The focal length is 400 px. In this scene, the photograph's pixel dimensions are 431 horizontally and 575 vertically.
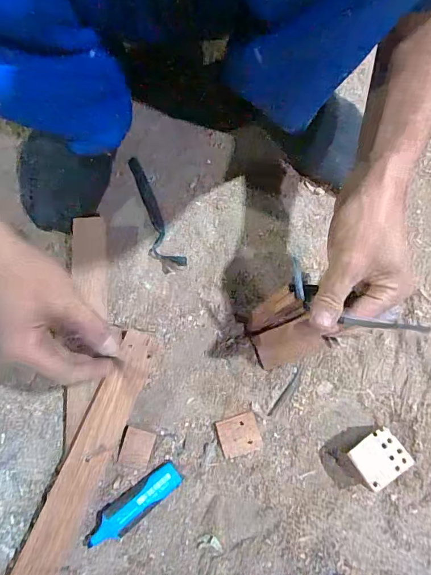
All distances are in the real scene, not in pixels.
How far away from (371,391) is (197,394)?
17.9 cm

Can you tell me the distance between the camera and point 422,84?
0.957ft

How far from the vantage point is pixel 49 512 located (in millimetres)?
364

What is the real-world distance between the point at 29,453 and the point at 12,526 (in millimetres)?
65

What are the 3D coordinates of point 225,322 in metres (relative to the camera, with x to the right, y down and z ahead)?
(0.011, 0.037, 0.425)

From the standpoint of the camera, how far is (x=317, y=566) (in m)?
0.368

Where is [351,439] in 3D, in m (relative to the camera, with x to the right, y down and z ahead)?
(0.135, 0.151, 0.396)

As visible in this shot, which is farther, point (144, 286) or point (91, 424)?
point (144, 286)

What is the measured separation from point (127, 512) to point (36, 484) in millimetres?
96

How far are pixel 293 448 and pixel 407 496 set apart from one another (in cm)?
11.7

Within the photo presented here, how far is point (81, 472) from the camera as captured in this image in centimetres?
37.2

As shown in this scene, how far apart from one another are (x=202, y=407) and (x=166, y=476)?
2.78 inches

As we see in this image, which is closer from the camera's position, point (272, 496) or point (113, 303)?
point (272, 496)

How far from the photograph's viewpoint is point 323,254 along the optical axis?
0.447 m

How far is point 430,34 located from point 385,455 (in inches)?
13.51

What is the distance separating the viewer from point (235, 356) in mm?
415

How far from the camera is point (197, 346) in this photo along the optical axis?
0.420 metres

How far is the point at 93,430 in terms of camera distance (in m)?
0.378

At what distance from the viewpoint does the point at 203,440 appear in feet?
1.292

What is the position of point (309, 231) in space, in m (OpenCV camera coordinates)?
(0.107, -0.063, 0.453)
